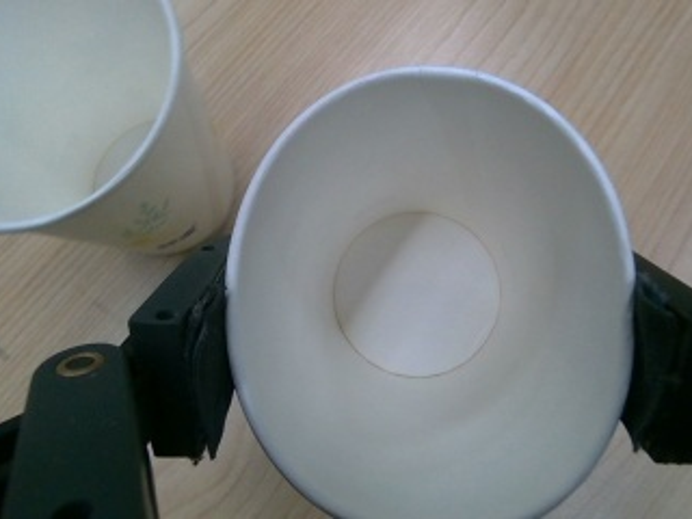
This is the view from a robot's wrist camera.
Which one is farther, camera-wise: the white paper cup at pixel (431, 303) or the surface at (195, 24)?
The surface at (195, 24).
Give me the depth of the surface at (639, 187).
~17.2 cm.
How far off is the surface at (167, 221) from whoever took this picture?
~13.6 cm.
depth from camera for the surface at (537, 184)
~9.4 cm.
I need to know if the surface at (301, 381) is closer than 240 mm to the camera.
Yep.
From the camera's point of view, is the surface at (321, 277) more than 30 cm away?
Nope.
